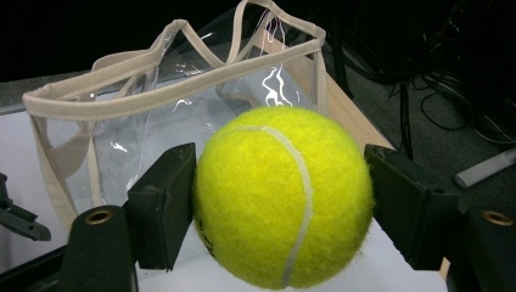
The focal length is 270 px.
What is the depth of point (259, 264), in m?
0.075
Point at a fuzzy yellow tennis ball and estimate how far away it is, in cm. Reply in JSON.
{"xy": [284, 191], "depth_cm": 7.3}
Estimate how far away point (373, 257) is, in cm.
31.5
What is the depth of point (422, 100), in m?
1.494
